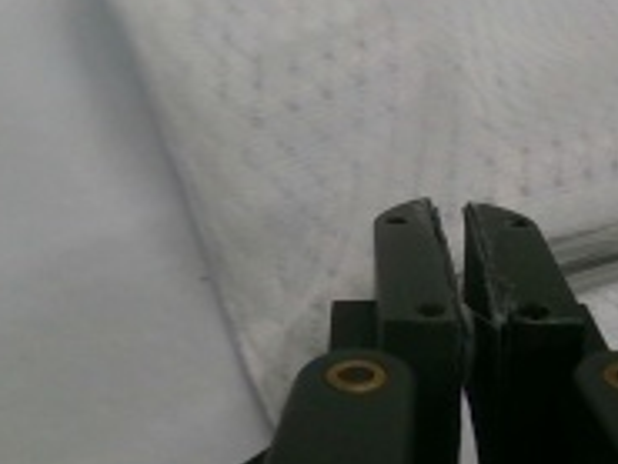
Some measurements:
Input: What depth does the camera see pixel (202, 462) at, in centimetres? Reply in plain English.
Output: In camera coordinates, pixel (202, 462) has a depth of 12.3 cm.
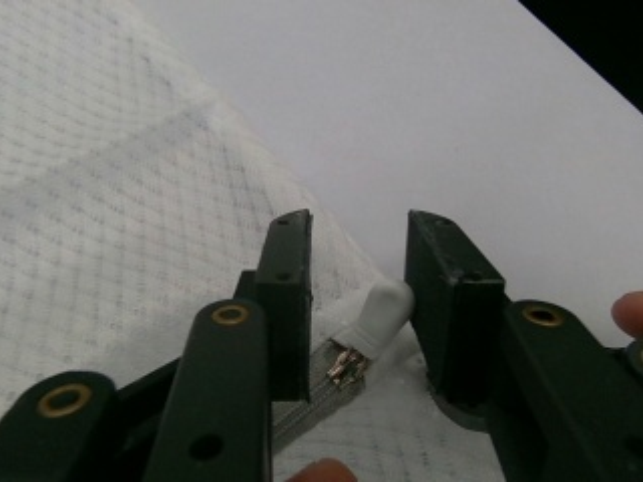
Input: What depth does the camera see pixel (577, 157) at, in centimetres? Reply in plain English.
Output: In camera coordinates, pixel (577, 157) has a depth of 23.9 cm.
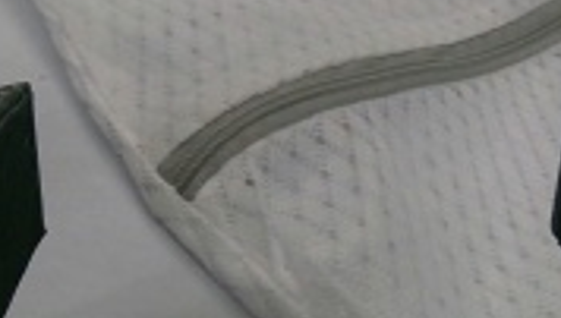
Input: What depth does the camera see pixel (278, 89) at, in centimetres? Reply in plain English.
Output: In camera coordinates, pixel (278, 89) has a depth of 16.8 cm.
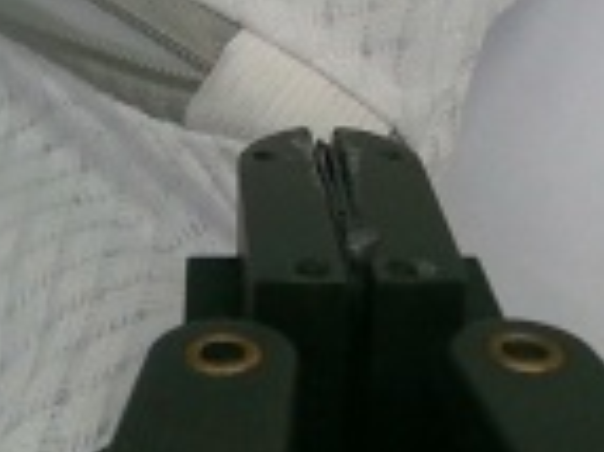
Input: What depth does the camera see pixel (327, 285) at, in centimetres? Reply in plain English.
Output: In camera coordinates, pixel (327, 285) has a depth of 7.8 cm.
